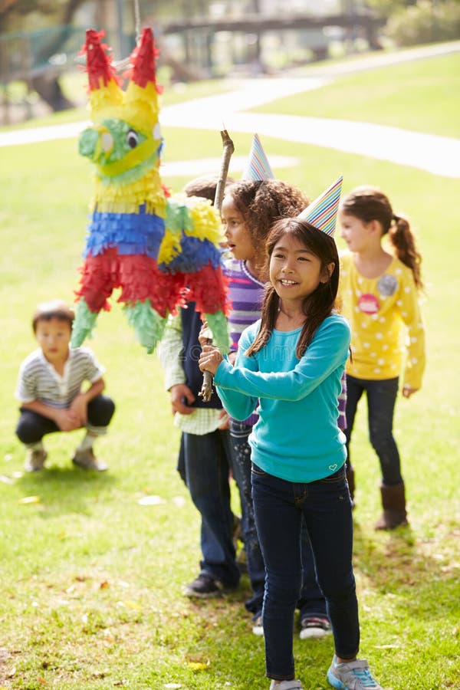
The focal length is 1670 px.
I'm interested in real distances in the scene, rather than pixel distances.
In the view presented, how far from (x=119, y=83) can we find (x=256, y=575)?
2.01 metres

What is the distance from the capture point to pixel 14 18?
1616 inches

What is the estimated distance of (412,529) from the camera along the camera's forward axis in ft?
22.5

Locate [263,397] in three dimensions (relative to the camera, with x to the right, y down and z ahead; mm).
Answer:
(81, 127, 4045)

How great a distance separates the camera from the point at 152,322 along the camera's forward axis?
410 centimetres

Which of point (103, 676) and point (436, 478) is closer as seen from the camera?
point (103, 676)

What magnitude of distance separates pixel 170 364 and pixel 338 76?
37991 millimetres

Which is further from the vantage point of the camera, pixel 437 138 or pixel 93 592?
pixel 437 138

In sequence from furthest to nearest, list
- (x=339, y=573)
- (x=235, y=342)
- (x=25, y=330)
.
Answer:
(x=25, y=330), (x=235, y=342), (x=339, y=573)

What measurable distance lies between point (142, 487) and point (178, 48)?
70.2m

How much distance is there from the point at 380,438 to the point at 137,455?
86.0 inches

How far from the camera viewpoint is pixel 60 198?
21.3m

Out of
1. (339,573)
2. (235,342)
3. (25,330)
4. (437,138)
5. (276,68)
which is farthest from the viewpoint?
(276,68)

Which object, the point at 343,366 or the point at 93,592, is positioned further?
the point at 93,592

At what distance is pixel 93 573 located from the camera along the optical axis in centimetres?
625

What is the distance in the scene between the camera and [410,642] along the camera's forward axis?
16.9 feet

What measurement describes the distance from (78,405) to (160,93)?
13.8ft

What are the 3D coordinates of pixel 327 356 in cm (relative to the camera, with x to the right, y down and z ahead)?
(24, 3, 406)

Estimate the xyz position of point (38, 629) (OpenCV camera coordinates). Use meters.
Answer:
(-0.61, 0.91, 5.35)

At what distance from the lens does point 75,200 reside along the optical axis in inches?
831

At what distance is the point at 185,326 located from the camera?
18.4 ft

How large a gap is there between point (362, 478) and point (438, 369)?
3.39 meters

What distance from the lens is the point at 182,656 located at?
16.7 ft
